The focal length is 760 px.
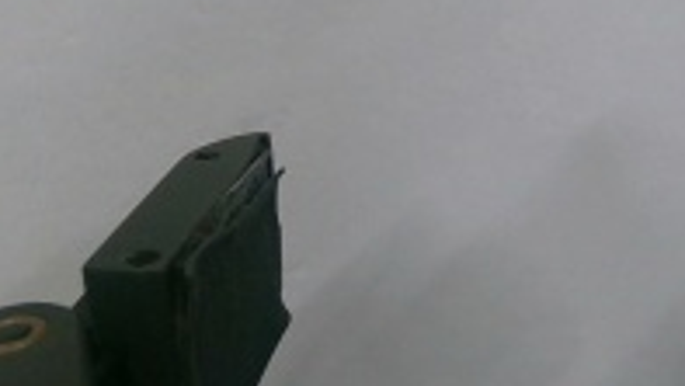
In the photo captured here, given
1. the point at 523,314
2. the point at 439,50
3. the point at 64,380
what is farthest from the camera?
the point at 439,50

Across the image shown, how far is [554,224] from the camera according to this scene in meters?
0.131

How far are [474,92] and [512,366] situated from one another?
0.052 metres

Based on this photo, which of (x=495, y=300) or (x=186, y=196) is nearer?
(x=186, y=196)

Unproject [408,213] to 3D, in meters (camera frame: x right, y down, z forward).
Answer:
(0.012, 0.004, 0.135)

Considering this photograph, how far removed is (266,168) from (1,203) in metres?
0.069

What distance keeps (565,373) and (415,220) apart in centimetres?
3.7

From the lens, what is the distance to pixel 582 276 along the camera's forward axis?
5.00 inches

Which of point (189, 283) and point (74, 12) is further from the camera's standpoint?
point (74, 12)

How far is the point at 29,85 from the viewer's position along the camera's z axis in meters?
0.154

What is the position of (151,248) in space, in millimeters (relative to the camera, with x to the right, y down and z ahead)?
(-19, 6, 79)

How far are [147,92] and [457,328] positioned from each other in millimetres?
74

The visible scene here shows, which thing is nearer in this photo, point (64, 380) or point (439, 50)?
point (64, 380)

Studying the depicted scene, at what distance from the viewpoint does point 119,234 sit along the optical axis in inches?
3.23

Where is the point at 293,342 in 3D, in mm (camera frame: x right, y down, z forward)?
(-8, 25, 130)

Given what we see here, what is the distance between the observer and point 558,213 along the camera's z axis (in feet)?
0.432

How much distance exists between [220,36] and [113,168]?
0.033m

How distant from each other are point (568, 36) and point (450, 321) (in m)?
0.061

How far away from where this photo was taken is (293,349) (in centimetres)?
13.0

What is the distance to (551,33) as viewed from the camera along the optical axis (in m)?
0.145

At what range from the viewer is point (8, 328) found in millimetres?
79

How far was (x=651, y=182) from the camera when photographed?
0.431 feet

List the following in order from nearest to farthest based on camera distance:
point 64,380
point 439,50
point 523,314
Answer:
point 64,380
point 523,314
point 439,50
